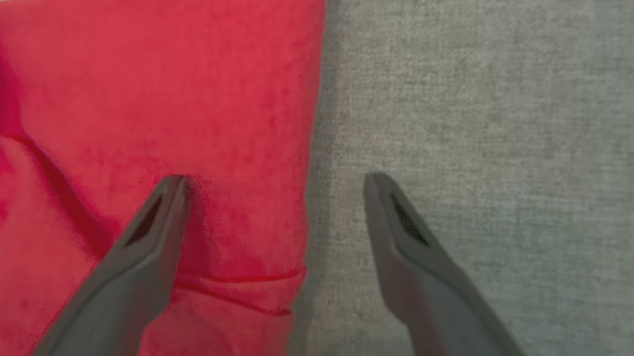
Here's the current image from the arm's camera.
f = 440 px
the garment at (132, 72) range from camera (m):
0.108
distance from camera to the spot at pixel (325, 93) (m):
0.122
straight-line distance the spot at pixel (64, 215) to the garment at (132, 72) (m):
0.042
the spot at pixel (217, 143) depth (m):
0.107
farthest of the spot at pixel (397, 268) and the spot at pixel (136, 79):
spot at pixel (136, 79)
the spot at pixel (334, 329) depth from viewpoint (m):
0.120
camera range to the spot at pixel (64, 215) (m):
0.111
